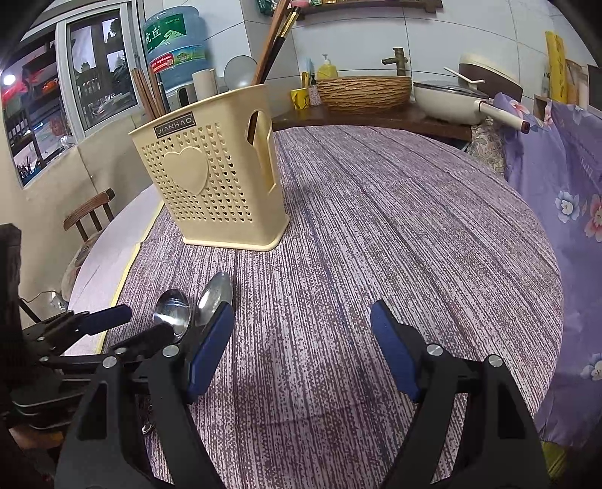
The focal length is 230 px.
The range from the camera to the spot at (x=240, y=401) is 5 inches.
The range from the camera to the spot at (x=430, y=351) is 3 inches.
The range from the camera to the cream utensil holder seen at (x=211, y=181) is 7 inches.
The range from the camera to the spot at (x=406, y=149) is 16 inches.
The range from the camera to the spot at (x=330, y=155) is 16 inches.
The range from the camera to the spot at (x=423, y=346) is 3 inches.
